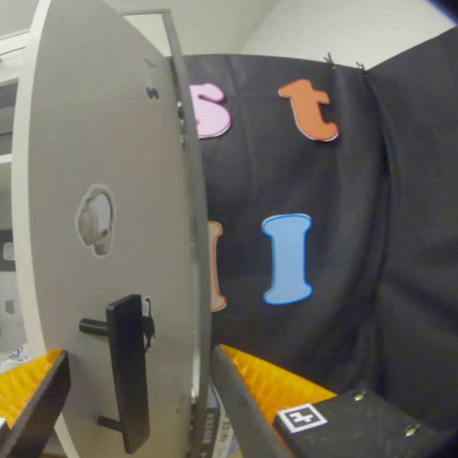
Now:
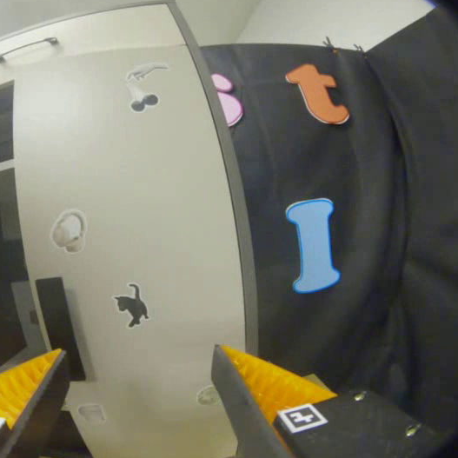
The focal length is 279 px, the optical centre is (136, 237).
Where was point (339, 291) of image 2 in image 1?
[310, 305]
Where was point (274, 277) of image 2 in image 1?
[245, 287]
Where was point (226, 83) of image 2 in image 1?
[217, 93]
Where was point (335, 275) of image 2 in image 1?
[307, 289]
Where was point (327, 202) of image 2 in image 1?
[305, 217]
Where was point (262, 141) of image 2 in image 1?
[247, 153]
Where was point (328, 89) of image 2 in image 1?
[321, 105]
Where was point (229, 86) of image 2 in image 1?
[221, 96]
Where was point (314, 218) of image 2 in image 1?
[290, 232]
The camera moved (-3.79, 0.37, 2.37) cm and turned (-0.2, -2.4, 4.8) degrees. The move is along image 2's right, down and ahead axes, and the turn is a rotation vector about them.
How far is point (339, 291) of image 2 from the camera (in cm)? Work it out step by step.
In image 1: (310, 305)
Lens distortion: too large to triangulate
Estimated depth ≈ 72.2 cm
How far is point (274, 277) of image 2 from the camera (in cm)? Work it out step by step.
In image 1: (245, 287)
Lens distortion: too large to triangulate
Estimated depth ≈ 79.6 cm
